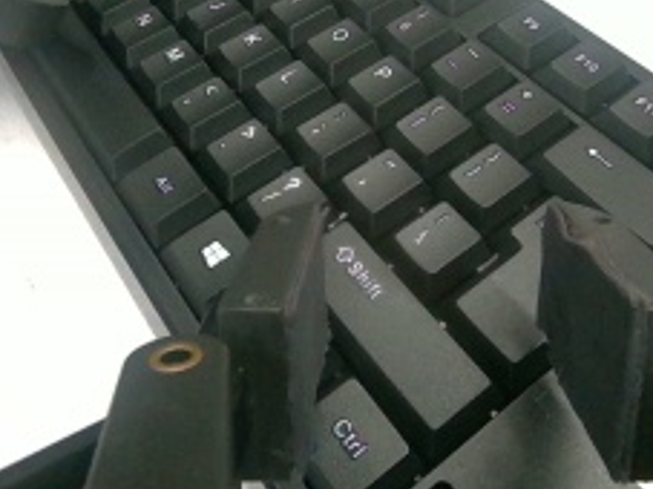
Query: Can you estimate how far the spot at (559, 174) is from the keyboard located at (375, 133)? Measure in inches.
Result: about 1.7 inches
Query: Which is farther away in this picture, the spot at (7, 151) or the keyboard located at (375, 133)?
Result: the spot at (7, 151)
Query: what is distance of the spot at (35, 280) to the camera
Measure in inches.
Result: about 6.3 inches
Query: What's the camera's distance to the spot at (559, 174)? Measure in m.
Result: about 0.132 metres
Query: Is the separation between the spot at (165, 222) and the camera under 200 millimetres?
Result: yes
